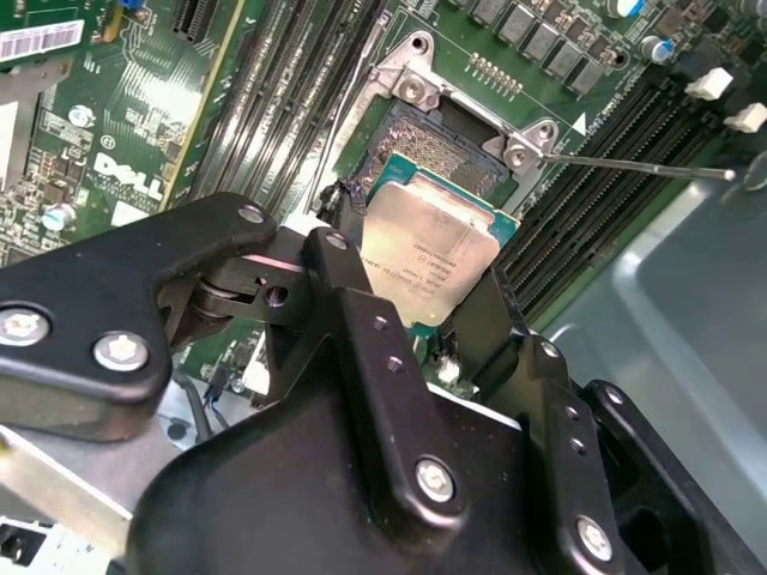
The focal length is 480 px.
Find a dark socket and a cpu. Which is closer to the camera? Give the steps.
Dark socket: pixel (414, 137), depth ≈ 17.4 cm
Cpu: pixel (434, 254), depth ≈ 14.9 cm
Comparison: 14.9 < 17.4
Closer: cpu
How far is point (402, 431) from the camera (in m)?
0.067
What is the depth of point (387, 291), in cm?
15.6
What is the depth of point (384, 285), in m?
0.155
